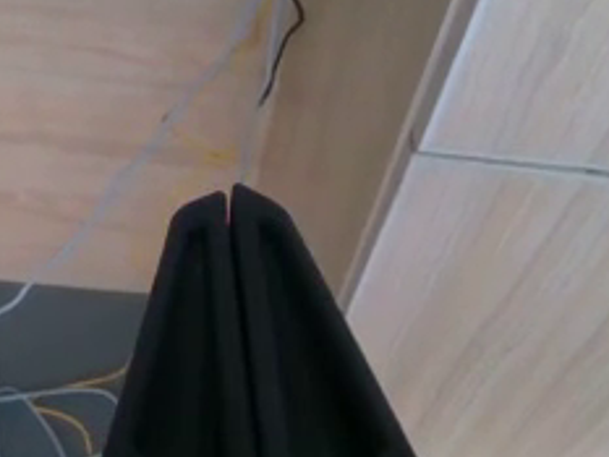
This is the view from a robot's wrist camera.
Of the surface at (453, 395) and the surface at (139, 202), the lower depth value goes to the surface at (453, 395).
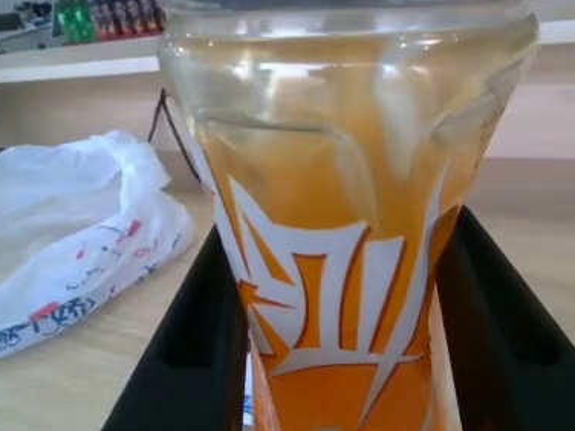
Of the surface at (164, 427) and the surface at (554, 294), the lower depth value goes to the surface at (164, 427).
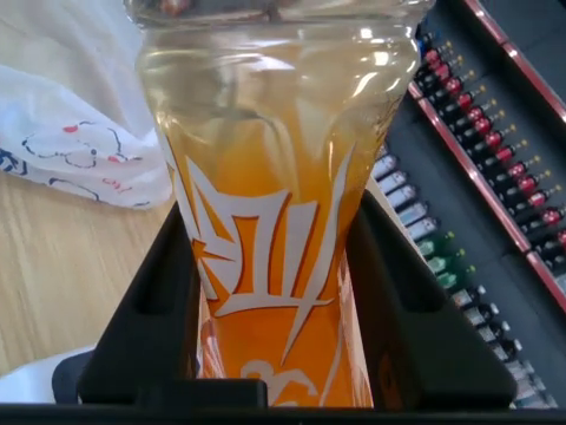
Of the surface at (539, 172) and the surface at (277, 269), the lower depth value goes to the surface at (277, 269).
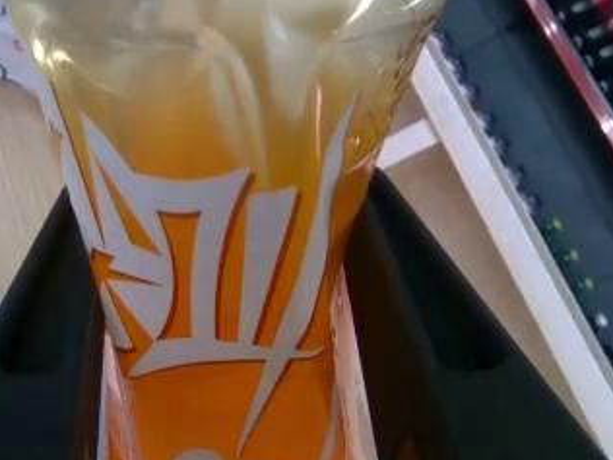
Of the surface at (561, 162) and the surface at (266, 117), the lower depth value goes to the surface at (266, 117).
